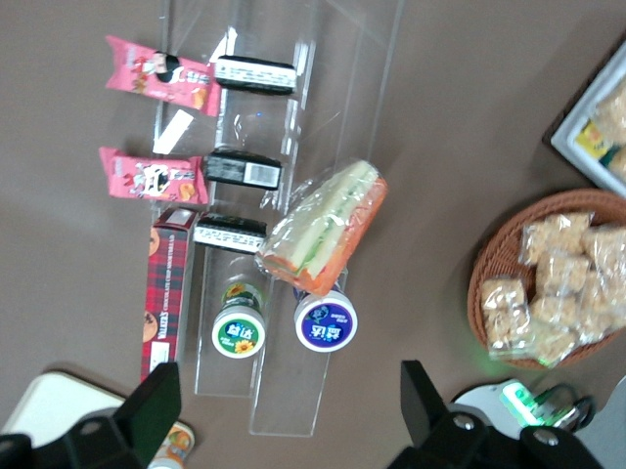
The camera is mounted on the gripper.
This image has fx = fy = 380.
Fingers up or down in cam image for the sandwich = up
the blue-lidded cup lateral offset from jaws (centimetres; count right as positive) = 1.6
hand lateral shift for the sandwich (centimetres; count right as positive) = 1.7
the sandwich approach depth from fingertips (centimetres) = 15.5
